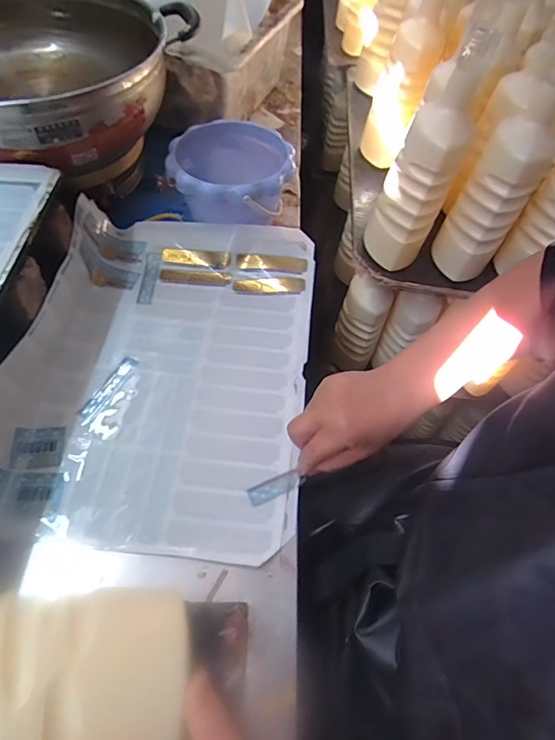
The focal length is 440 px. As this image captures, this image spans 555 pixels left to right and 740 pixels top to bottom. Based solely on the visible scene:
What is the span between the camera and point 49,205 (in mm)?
459

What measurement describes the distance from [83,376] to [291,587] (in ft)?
1.011

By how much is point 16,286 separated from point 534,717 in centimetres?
48.5

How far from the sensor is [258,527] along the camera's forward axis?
1.350ft

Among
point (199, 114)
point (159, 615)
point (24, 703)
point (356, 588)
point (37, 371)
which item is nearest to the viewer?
point (24, 703)

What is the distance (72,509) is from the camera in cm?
41.8

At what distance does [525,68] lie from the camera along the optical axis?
541 millimetres

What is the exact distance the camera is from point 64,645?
24.9 centimetres

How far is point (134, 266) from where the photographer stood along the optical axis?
1.920 ft

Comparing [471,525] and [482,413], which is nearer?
[471,525]

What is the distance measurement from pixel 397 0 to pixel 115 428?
0.779 metres

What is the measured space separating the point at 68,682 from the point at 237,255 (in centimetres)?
46.6

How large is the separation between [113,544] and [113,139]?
0.443 meters

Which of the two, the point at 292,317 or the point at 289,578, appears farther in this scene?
the point at 292,317

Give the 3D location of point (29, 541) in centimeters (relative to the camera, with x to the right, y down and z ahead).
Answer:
(-22.2, 15.3, 39.7)

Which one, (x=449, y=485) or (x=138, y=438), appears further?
(x=138, y=438)

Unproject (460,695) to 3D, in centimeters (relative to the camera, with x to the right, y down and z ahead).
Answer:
(9.9, 17.6, 24.0)

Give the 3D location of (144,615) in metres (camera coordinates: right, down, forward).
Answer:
(-0.083, 0.153, 0.277)

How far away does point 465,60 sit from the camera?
0.412 metres

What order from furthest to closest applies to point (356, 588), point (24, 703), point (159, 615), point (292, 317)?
point (292, 317) → point (356, 588) → point (159, 615) → point (24, 703)

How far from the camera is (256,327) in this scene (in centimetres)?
54.0

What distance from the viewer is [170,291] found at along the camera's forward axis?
1.861ft

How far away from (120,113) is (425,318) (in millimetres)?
480
